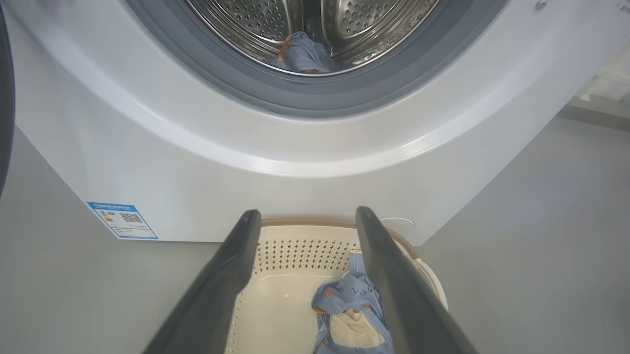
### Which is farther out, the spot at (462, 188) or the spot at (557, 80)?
spot at (462, 188)

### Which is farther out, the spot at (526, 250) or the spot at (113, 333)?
spot at (526, 250)

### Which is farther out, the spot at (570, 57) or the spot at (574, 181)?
spot at (574, 181)

